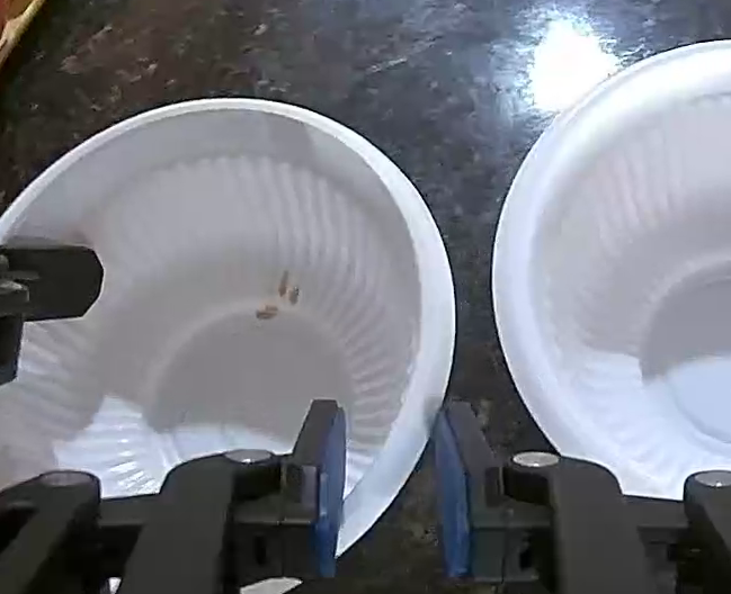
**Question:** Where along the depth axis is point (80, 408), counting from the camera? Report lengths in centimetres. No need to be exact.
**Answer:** 21 cm

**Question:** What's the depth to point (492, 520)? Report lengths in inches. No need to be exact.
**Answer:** 4 in

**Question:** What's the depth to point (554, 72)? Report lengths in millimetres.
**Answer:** 283 mm

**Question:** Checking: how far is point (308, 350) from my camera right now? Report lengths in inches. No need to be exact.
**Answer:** 8 in

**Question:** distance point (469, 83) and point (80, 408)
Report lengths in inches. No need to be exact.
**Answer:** 7 in

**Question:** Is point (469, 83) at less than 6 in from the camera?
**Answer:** No

